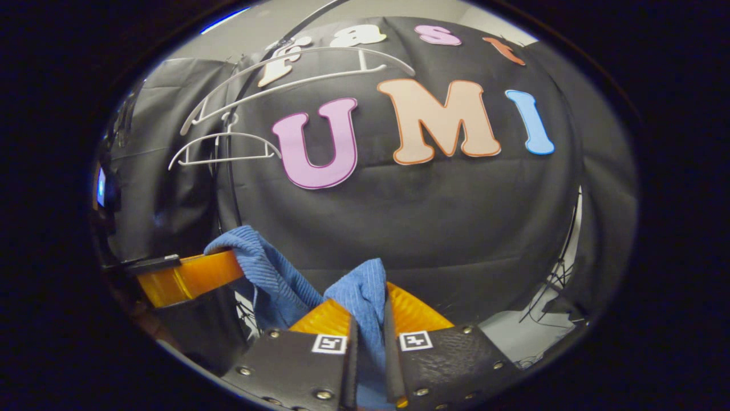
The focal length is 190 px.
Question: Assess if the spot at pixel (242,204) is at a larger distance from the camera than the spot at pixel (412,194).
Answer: Yes.

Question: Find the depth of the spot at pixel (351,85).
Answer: Approximately 44.2 centimeters.

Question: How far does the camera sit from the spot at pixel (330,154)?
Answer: Approximately 50.9 centimeters.

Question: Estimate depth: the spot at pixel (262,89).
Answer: Approximately 48.4 centimeters.

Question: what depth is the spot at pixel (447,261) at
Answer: Approximately 51.9 centimeters.

